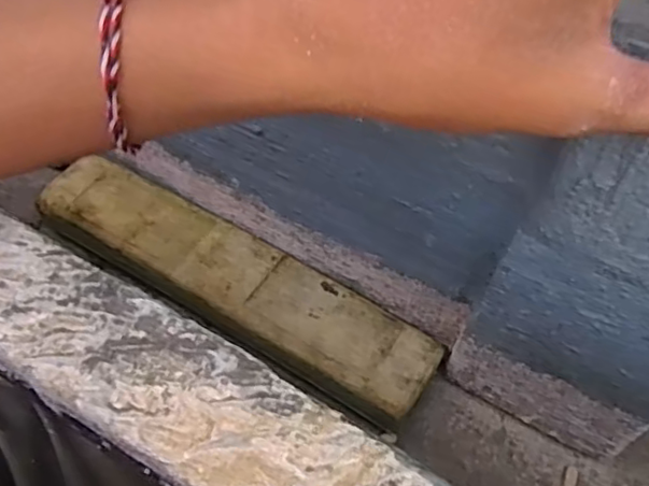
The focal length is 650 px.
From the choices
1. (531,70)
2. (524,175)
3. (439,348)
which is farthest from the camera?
(439,348)

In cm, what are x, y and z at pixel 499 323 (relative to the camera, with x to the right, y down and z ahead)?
(8.6, 3.9, 31.7)

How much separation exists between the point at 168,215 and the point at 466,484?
9.61 inches

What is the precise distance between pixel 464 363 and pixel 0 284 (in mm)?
256

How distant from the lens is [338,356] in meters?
0.37

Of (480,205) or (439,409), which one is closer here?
(480,205)

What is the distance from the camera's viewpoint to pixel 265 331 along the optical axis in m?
0.38

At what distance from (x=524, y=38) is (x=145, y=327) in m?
0.12

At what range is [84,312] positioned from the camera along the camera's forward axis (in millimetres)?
175

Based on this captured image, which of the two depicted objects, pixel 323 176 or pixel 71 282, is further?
pixel 323 176

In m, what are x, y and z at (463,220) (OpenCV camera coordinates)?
(0.065, -0.010, 0.302)

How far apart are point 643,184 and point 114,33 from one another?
0.17 m

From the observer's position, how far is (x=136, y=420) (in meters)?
0.16

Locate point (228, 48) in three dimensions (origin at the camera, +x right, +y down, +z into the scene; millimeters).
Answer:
(-22, -44, 148)

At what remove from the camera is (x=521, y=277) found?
285 millimetres

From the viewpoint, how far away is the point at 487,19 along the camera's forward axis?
141mm

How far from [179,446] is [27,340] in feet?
0.17

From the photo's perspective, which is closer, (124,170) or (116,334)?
(116,334)

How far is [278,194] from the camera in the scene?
0.37 m

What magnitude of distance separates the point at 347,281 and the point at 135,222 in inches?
5.52

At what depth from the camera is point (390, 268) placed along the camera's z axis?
0.36m

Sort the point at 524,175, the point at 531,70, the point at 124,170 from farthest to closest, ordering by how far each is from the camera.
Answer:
the point at 124,170 → the point at 524,175 → the point at 531,70

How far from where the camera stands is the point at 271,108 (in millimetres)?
161
